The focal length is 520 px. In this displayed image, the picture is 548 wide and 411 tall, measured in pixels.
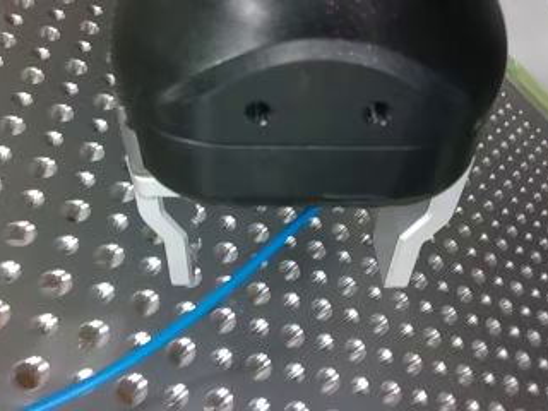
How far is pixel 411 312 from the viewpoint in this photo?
0.999 ft

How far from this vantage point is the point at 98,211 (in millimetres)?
225

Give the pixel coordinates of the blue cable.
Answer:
[170,329]

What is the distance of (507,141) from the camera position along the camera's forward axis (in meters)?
0.499

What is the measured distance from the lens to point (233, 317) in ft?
0.782

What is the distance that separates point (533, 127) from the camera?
0.546 m

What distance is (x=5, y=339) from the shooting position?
181 mm
